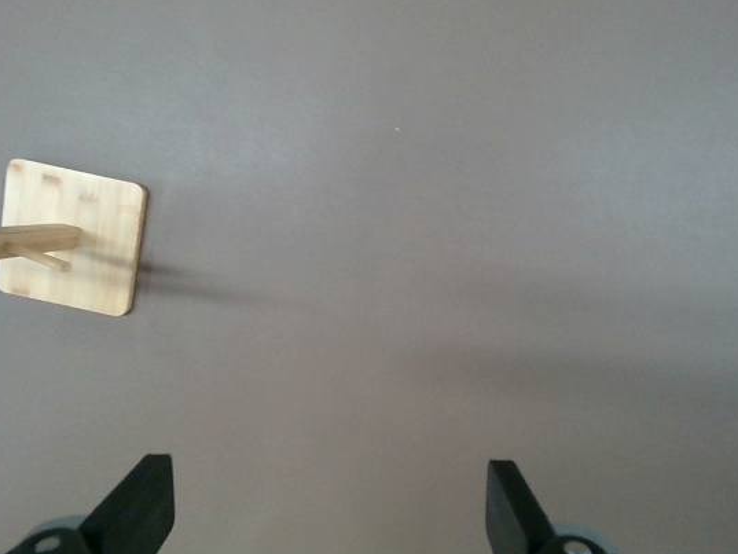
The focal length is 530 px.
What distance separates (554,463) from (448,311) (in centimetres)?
23.8

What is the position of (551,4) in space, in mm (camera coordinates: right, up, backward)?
(203, 302, -595)

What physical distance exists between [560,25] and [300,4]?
0.954 feet

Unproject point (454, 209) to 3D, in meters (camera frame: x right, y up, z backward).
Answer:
(0.099, 0.078, -0.625)

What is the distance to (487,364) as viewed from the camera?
0.65 metres

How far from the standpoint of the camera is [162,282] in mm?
638

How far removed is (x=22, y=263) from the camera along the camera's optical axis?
62.7 centimetres

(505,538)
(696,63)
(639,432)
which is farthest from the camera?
(639,432)

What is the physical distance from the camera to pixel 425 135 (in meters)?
0.61

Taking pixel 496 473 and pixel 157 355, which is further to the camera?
pixel 157 355

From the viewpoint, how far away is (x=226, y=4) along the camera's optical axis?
1.959 feet

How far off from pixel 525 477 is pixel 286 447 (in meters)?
0.30

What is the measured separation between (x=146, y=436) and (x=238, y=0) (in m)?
0.53

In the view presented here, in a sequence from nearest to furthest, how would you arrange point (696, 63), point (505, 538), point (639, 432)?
point (505, 538), point (696, 63), point (639, 432)

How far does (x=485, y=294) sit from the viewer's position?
2.089ft

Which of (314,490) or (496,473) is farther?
(314,490)

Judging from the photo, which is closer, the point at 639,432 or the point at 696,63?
the point at 696,63

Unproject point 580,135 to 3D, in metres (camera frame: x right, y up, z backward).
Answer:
(0.243, 0.162, -0.613)

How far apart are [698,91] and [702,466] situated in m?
0.46

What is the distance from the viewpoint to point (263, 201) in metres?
0.62

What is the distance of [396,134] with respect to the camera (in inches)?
24.18

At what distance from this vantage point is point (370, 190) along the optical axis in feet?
2.04

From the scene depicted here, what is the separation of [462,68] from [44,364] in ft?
2.02
